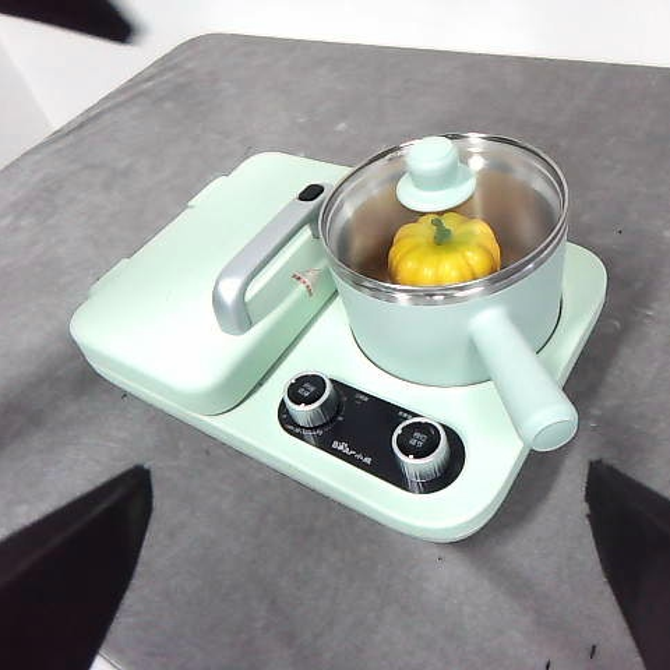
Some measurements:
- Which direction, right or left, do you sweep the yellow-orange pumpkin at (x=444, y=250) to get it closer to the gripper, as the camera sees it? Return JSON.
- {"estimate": "left"}
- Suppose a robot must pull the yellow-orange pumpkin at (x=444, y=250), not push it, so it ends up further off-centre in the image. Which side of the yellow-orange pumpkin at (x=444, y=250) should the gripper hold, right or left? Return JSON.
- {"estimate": "right"}
